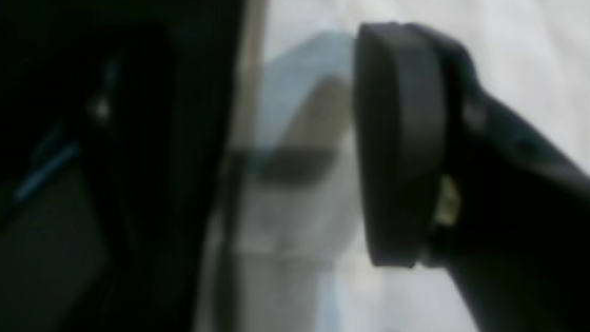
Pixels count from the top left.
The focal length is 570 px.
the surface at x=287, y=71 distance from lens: 4.6 in
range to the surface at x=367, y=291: 5.1 in
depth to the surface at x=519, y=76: 5.2 in
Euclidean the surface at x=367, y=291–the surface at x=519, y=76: 2.4 in
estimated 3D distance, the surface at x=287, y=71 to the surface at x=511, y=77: 2.1 in
